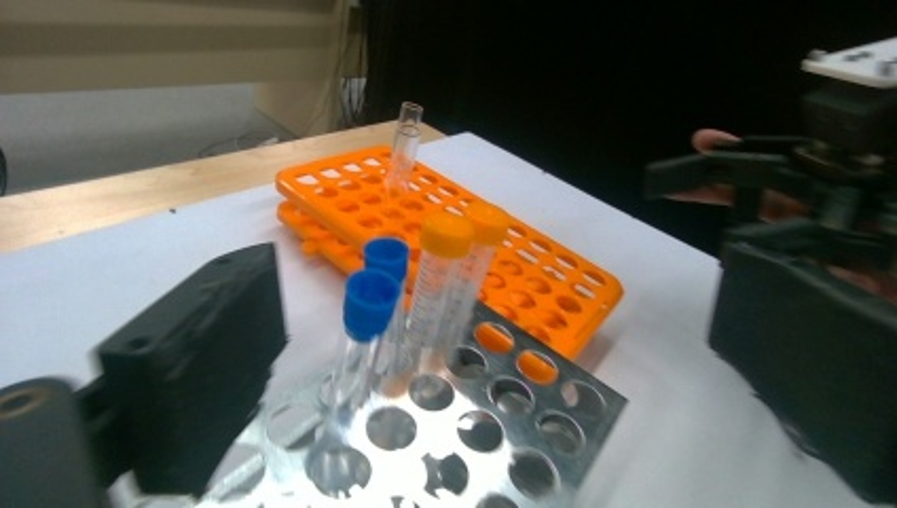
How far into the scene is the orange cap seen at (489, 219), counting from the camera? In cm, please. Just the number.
19.2
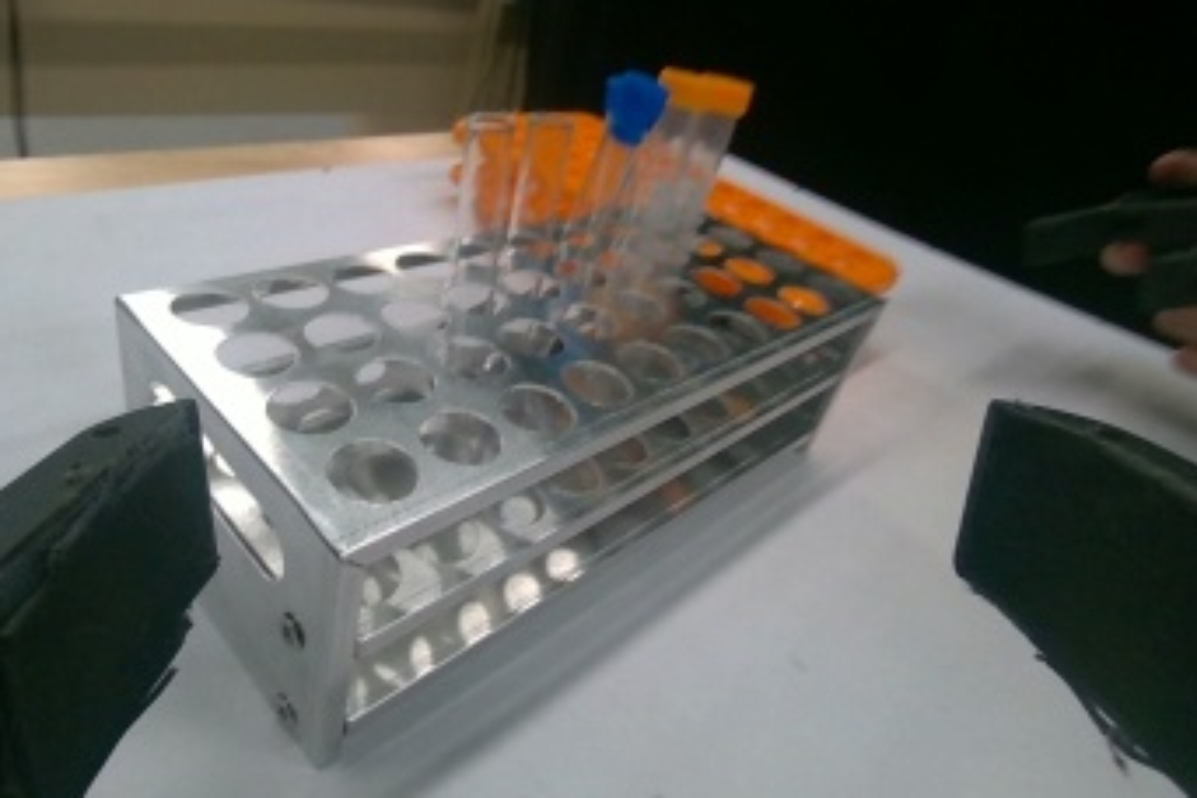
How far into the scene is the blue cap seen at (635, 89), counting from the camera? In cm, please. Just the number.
24.1
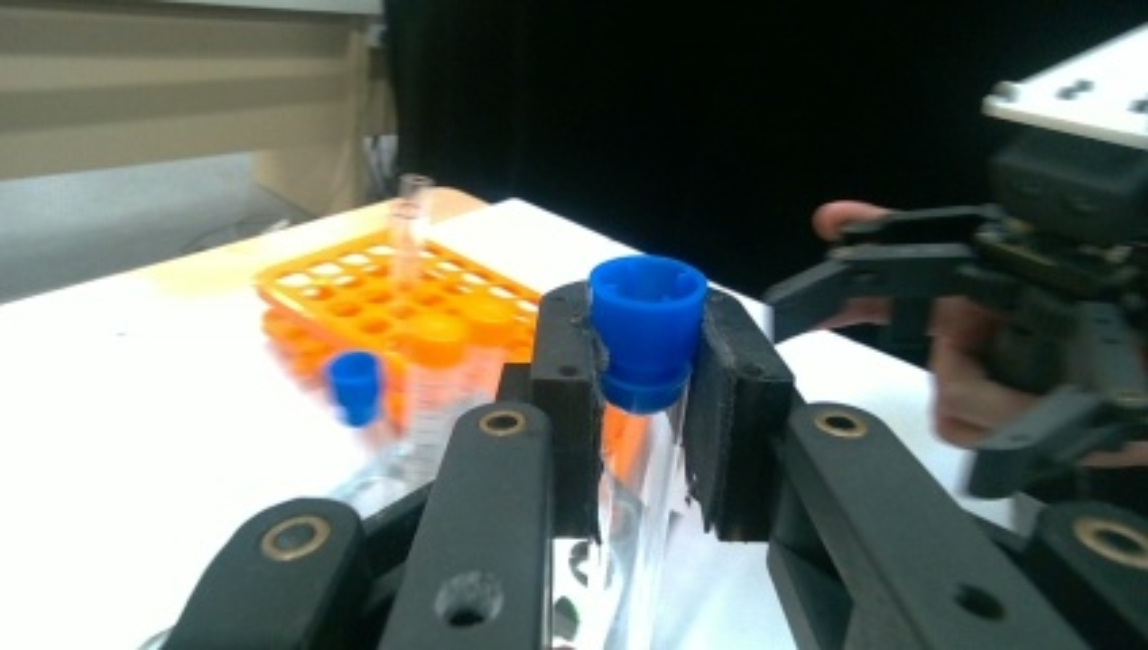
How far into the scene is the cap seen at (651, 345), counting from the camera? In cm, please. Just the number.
9.5
